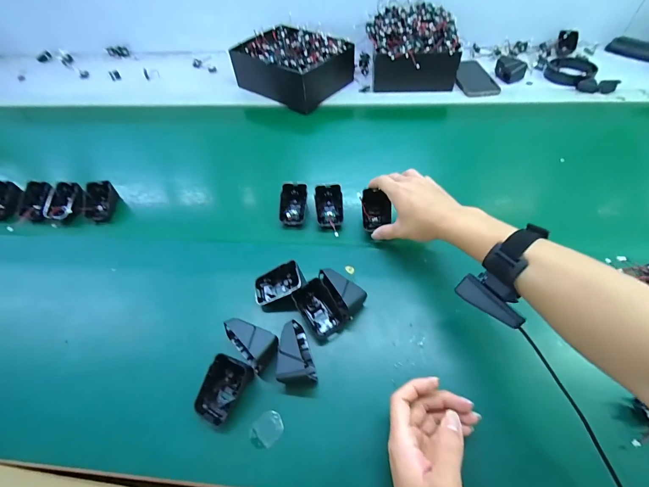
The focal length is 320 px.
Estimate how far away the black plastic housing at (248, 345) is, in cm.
38.4
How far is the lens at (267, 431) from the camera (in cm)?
34.6
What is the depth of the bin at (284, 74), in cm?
73.9
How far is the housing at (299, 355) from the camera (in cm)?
37.5
